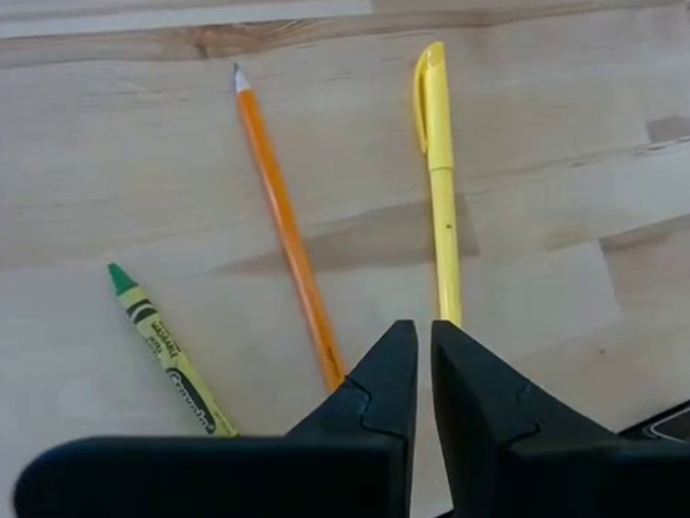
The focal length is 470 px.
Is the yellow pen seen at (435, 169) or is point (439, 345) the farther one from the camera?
The yellow pen seen at (435, 169) is more distant.
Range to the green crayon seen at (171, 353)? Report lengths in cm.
Its depth is about 18.3 centimetres.
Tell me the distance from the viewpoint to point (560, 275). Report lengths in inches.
It's about 9.0 inches away.
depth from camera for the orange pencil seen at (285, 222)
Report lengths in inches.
Depth: 7.9 inches.
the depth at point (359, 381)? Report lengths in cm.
It's 7.3 centimetres away.
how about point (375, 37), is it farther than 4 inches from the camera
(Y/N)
Y
